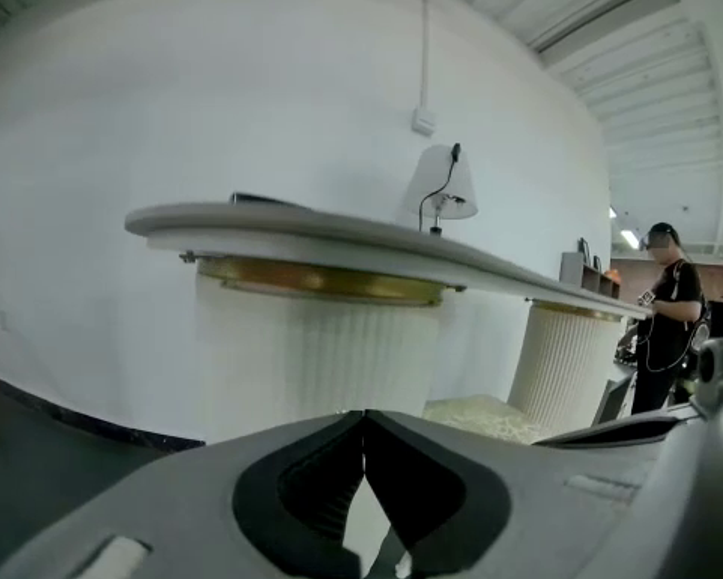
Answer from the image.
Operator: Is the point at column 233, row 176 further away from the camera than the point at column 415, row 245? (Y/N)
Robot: Y
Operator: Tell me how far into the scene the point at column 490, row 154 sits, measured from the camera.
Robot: about 86.2 centimetres
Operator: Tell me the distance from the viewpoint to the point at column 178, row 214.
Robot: about 10.2 centimetres
